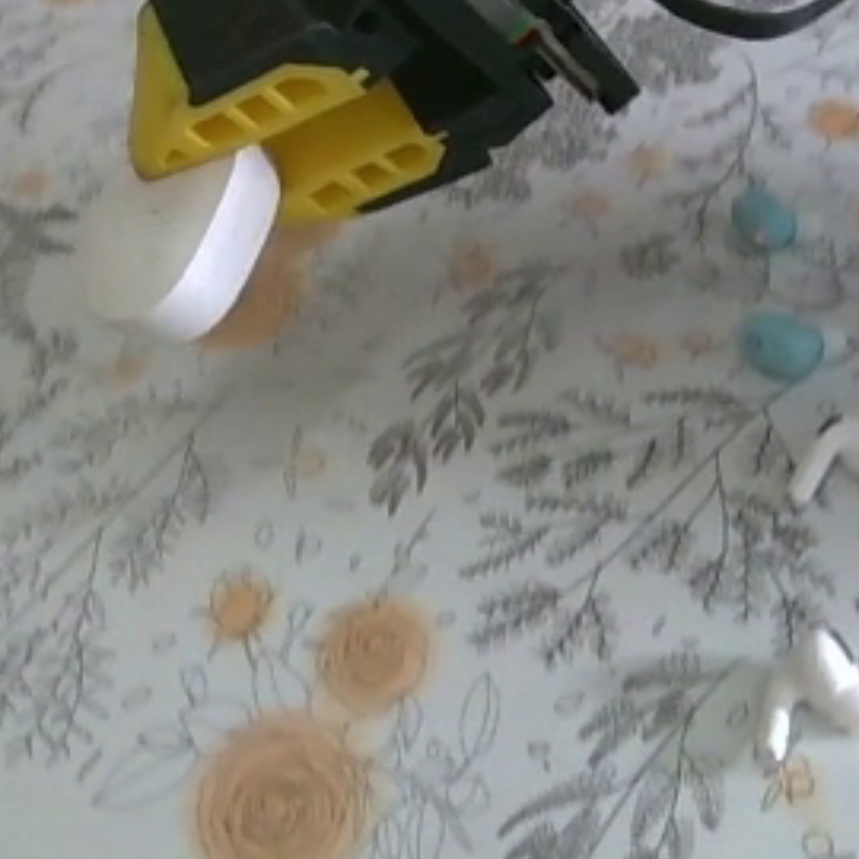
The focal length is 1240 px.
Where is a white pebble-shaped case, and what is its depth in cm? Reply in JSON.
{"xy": [170, 265], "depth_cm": 29.4}
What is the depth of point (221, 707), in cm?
29.9
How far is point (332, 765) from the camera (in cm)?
28.3
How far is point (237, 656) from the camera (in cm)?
30.9
